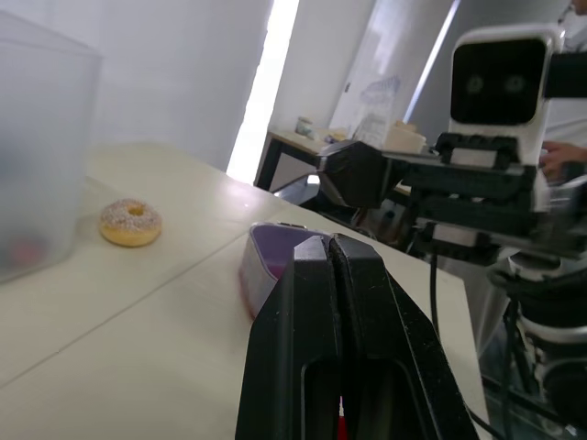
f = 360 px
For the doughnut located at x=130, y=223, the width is 7.7 centimeters.
